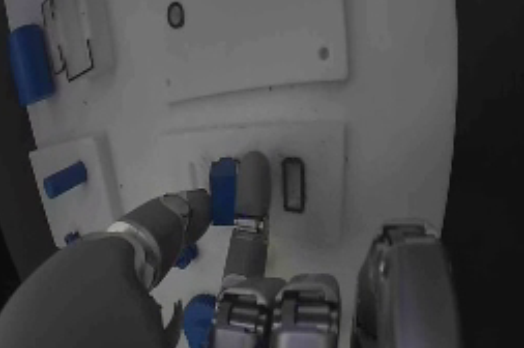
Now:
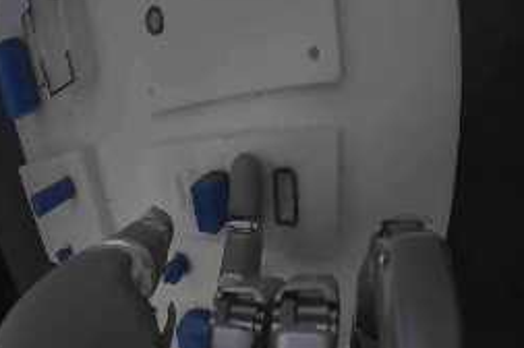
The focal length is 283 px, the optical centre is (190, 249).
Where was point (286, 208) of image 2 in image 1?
[294, 196]
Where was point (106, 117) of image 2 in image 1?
[122, 105]
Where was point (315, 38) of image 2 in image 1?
[326, 39]
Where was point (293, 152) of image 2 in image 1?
[301, 143]
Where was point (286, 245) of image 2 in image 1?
[293, 231]
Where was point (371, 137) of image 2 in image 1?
[374, 133]
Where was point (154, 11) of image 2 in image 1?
[175, 6]
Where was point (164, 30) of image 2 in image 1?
[184, 24]
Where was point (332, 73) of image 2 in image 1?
[340, 72]
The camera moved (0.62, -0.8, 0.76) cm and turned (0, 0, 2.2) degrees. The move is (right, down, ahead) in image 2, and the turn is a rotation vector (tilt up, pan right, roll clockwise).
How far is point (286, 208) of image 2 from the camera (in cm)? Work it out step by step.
In image 1: (294, 196)
Lens distortion: too large to triangulate
Depth: about 13.1 cm
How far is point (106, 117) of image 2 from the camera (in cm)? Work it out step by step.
In image 1: (122, 105)
Lens distortion: too large to triangulate
Depth: about 18.6 cm
